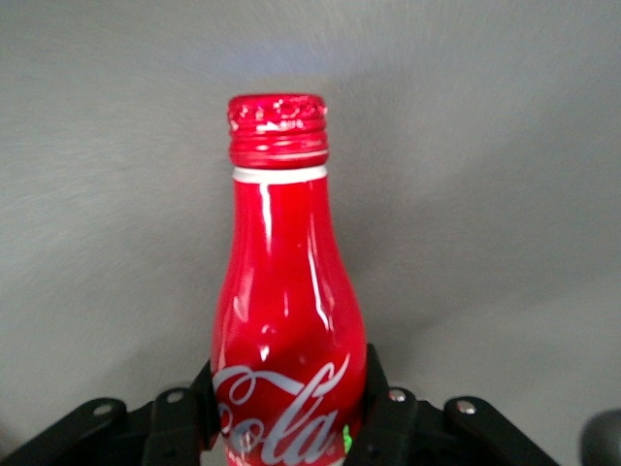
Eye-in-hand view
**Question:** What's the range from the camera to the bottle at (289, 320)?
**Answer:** 10.3 cm

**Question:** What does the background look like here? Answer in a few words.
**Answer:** A plain, smooth grey surface

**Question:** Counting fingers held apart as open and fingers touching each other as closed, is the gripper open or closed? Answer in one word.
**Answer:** Open

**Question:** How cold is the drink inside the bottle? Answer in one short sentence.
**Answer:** I can't tell its temperature from a photo.

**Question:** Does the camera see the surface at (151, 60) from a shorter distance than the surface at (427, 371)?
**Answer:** yes

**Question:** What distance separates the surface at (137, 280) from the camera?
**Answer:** 15.6 cm

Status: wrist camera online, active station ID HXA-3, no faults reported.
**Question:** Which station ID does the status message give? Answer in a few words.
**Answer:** HXA-3

